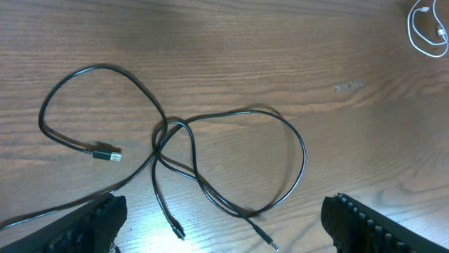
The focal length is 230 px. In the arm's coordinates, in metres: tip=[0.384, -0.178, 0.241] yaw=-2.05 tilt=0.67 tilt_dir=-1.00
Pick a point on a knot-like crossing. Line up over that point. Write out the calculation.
Knot-like crossing: pixel (163, 133)
Going straight down, the gripper lands at: (161, 169)
Gap right in the picture ≈ 0.000 m
Gap up in the picture ≈ 0.051 m
Picture right, in the arm's axes = (cos(yaw), sin(yaw)) = (cos(-2.05), sin(-2.05)) = (-0.461, -0.887)
Picture up, in the arm's axes = (-sin(yaw), cos(yaw)) = (0.887, -0.461)
Move = gap right × picture right + gap up × picture up = 0.000 × (-0.461, -0.887) + 0.051 × (0.887, -0.461) = (0.045, -0.024) m
Target = tip + move = (0.384, -0.178) + (0.045, -0.024) = (0.429, -0.202) m
Distance to move = √(0.045² + (-0.024)²) = 0.051 m
Lined up before the move (within 0.02 m)? 0.051 ≥ 0.02, so no
